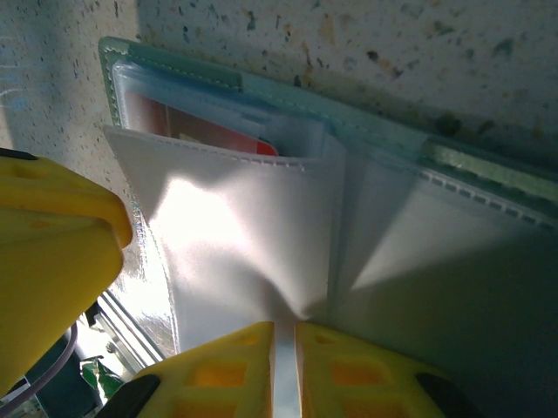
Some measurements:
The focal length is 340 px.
**Need to know if the spot at [335, 153] is further from the camera than the spot at [101, 311].
(A) No
(B) Yes**
A

**Give the depth of the spot at [56, 244] relative to the camera.
(A) 13.7 centimetres
(B) 3.8 centimetres
(C) 7.2 centimetres**
C

**I need to know which of the spot at [55, 227] and the spot at [125, 227] is farther from the camera.
(A) the spot at [55, 227]
(B) the spot at [125, 227]**
B

**How much distance lies between the spot at [335, 153] and the spot at [451, 345], point to point?
(A) 4.3 centimetres
(B) 8.3 centimetres
(C) 15.9 centimetres**
A

**What's the range from the camera to the spot at [388, 231]?
(A) 13.2 centimetres
(B) 3.1 centimetres
(C) 1.5 centimetres
(D) 6.4 centimetres**
D

**Work out how far the spot at [451, 345] is from the camera's viewpoint.
(A) 6.6 centimetres
(B) 13.5 centimetres
(C) 57.5 centimetres
(D) 27.9 centimetres**
A

